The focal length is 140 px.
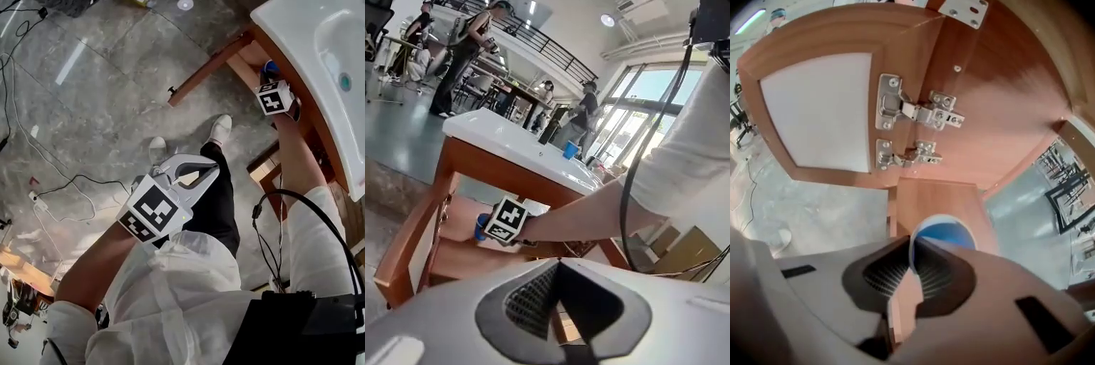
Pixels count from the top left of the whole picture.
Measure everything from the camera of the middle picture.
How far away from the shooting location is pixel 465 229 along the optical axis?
0.477m

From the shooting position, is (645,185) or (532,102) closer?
(645,185)

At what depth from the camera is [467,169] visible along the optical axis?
0.302 m

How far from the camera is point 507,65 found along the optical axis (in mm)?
4686

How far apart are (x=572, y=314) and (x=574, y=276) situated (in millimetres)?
32

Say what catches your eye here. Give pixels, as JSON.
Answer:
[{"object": "cup", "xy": [481, 224]}]

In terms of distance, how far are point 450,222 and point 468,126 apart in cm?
36.0

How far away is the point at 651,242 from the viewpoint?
5.995ft

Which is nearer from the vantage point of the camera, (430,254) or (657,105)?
(430,254)

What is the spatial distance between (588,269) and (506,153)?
0.282 metres

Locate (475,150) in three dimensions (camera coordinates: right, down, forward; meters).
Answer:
(-0.151, -0.067, 0.288)

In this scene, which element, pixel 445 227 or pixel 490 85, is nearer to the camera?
pixel 445 227

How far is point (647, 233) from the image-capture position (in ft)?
6.077

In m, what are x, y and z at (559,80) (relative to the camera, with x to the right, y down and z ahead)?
(0.438, -4.066, 5.122)

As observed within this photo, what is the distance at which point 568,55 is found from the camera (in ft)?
15.233

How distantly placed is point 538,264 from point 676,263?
247.1 centimetres

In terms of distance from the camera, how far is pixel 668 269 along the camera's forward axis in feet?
4.806

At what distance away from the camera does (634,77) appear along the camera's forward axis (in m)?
3.782
